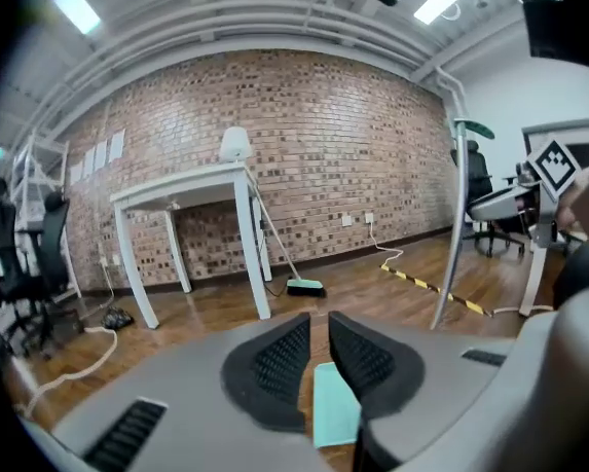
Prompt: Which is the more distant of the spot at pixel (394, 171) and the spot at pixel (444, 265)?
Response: the spot at pixel (394, 171)

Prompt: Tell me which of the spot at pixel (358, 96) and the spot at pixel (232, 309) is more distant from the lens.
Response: the spot at pixel (358, 96)

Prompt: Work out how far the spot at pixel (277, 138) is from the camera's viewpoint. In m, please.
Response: approx. 1.167 m

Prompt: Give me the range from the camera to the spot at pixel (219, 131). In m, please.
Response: approx. 1.090 m

